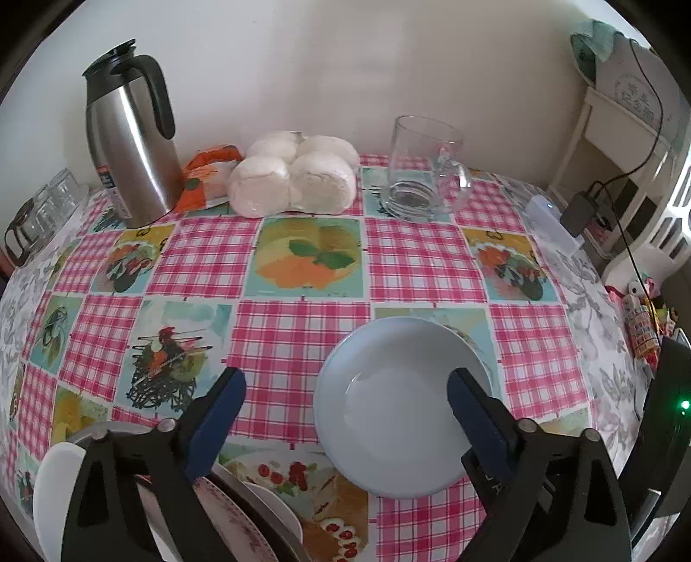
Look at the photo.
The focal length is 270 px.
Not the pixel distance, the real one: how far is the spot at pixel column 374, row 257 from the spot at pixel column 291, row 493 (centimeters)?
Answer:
About 23.0 centimetres
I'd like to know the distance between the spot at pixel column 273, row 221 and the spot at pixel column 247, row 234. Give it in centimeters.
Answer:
About 3.5 centimetres
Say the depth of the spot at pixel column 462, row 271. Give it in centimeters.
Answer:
About 26.6 centimetres
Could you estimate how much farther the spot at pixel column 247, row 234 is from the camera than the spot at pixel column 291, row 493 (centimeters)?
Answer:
About 13.3 centimetres
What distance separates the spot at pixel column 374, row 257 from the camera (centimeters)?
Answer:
About 27.1 centimetres
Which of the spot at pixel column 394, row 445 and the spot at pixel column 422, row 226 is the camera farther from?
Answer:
The spot at pixel column 422, row 226
